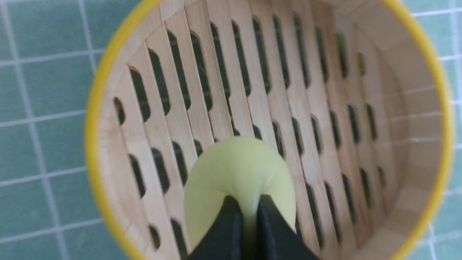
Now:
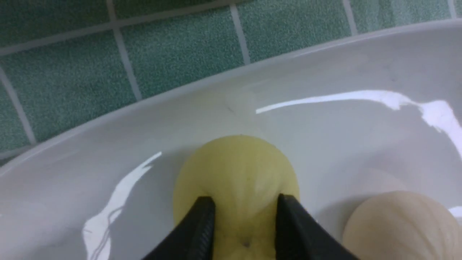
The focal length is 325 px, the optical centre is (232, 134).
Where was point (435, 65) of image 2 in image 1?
out of view
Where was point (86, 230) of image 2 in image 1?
out of view
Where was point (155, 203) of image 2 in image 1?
out of view
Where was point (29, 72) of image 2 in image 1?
out of view
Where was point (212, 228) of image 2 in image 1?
on the gripper
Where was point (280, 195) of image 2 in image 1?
on the gripper
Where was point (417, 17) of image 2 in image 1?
out of view
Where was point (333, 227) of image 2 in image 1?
out of view
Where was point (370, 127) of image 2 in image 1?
out of view
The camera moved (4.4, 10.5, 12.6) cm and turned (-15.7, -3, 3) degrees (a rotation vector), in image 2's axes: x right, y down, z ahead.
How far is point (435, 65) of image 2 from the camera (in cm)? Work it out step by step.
Match in image 1: out of view, so can't triangulate
Depth ≈ 13.9 cm
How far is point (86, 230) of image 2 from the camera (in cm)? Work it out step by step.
Match in image 1: out of view, so can't triangulate
Depth ≈ 13.8 cm
